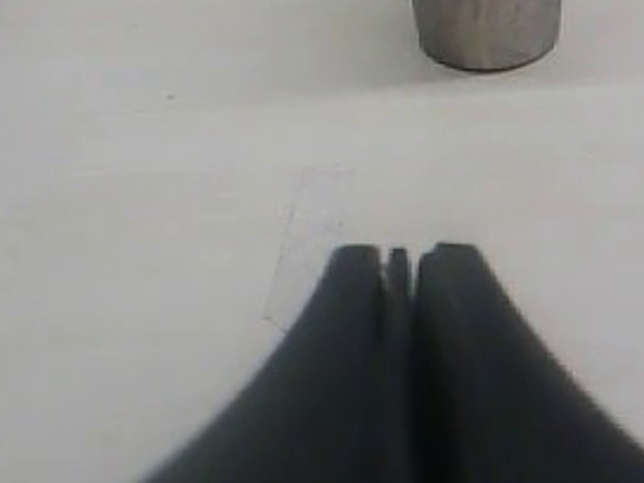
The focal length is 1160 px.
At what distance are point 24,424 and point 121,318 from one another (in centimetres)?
4.6

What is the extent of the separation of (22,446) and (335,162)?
149mm

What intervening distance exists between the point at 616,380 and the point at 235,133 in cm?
18.9

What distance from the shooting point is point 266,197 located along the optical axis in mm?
430

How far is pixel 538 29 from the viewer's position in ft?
1.517

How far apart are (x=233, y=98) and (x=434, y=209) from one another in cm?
11.5

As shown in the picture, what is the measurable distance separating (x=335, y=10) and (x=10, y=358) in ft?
0.727

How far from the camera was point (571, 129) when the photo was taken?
1.423 feet

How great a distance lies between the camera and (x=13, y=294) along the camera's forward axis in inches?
16.13

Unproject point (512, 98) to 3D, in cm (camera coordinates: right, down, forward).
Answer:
(7.5, -5.6, 45.5)

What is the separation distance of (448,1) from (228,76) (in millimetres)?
102

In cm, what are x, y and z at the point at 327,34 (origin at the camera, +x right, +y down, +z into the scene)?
(0.2, -9.1, 51.0)

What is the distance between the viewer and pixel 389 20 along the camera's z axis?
512mm

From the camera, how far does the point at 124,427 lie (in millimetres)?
359

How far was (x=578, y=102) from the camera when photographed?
44.6 centimetres

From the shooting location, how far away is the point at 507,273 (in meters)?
0.382

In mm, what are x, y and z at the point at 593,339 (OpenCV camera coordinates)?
(82, 30, 355)

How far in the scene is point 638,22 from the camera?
1.585ft
